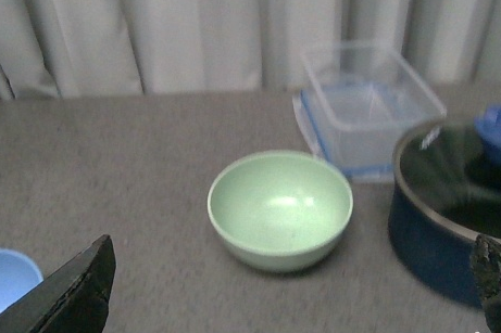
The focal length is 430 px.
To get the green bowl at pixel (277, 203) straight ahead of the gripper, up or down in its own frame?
Down.
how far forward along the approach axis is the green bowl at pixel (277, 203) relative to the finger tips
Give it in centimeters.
29.2 cm.
